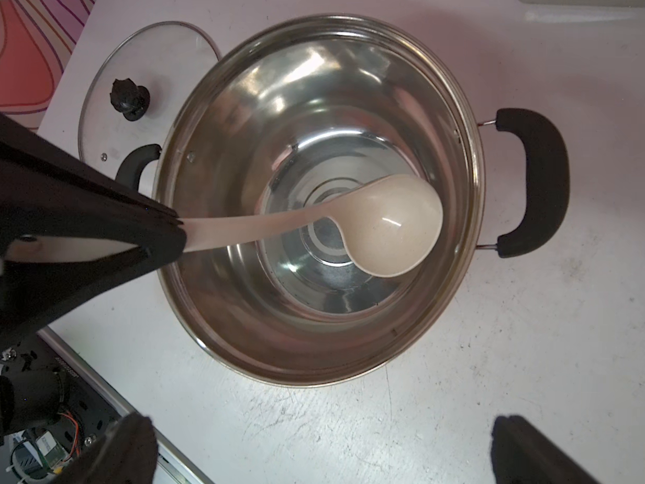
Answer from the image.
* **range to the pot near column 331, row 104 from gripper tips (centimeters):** 31
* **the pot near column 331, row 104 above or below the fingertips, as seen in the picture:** above
